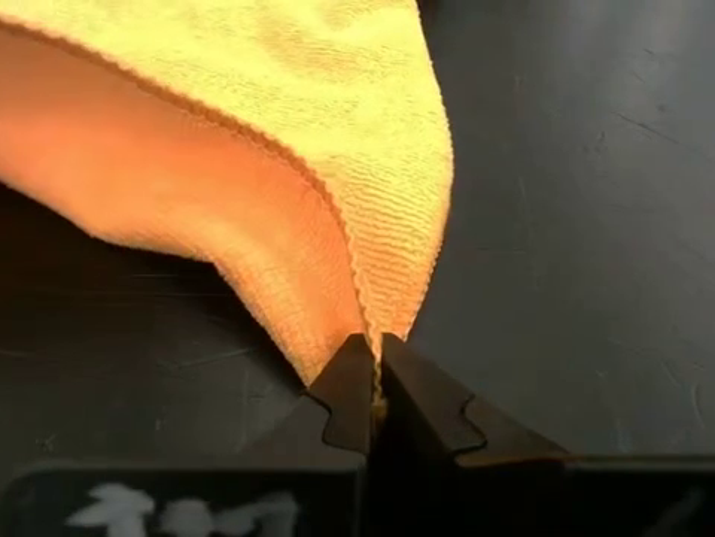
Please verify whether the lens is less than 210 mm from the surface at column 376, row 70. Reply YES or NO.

YES

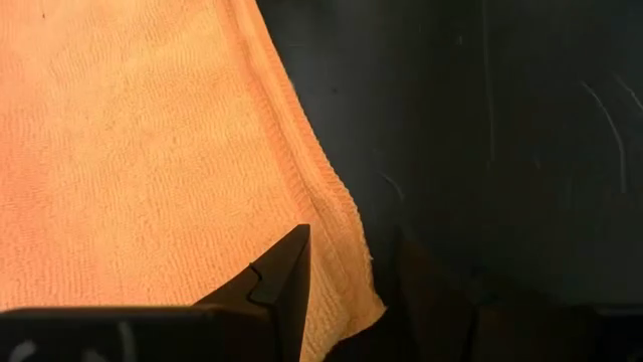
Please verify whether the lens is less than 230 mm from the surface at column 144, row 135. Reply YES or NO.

YES

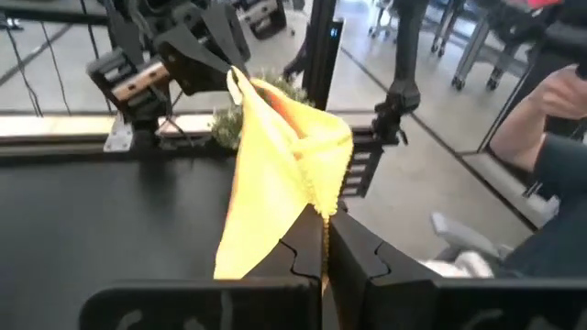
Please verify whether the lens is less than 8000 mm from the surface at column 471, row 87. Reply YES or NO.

YES

